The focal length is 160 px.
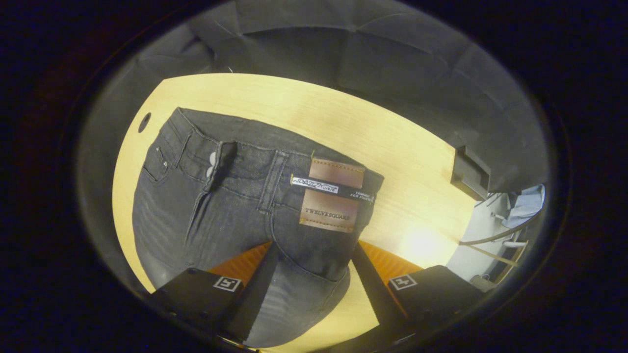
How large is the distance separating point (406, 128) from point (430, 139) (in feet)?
0.125

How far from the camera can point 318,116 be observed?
15.1 centimetres

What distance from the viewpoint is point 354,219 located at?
13.3 cm

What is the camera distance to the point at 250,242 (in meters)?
0.133

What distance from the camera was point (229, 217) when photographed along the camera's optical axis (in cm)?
13.6

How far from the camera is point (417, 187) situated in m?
0.146

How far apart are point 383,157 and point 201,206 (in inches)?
7.97

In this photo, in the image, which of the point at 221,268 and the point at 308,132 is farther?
the point at 308,132

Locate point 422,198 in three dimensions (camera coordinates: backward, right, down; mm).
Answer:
(-145, 119, 23)

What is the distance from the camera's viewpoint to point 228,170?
14.0cm

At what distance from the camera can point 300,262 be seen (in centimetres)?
12.8

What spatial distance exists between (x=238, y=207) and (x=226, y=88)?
0.575 feet

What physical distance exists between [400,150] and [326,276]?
0.543ft

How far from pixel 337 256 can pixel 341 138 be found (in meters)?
0.130

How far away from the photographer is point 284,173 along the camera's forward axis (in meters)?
0.137

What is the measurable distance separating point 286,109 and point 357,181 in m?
0.112

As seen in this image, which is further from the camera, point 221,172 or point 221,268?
point 221,172

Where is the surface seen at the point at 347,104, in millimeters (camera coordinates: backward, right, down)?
(-153, 35, -95)

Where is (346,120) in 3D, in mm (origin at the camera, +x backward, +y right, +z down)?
(-151, 33, -71)

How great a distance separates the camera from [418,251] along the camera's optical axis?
0.140 meters

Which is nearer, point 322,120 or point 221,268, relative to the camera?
point 221,268
